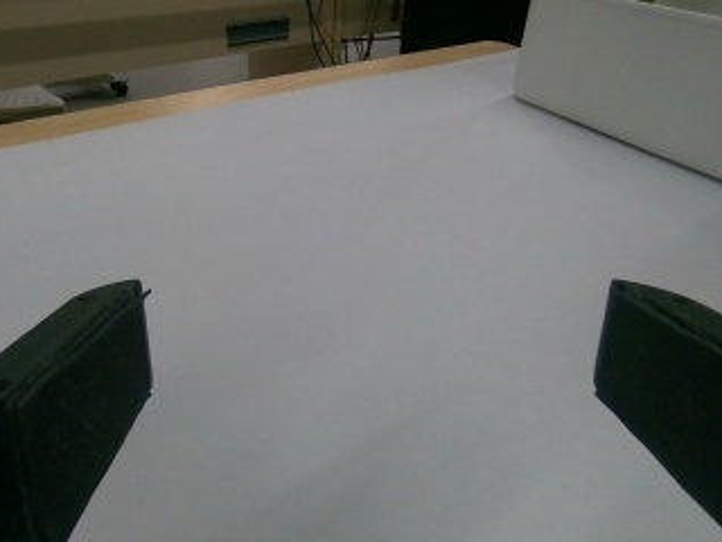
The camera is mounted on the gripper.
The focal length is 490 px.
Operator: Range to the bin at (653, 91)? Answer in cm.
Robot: Around 36.5 centimetres.
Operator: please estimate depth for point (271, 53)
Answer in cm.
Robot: It's roughly 185.8 centimetres from the lens.
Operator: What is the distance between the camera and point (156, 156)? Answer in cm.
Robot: It's 32.3 centimetres away.
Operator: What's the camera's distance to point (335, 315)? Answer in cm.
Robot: I'd estimate 22.3 centimetres.
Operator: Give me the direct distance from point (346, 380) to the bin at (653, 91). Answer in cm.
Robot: ~32.2 centimetres
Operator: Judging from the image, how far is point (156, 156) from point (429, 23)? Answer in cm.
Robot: approx 136.3 centimetres
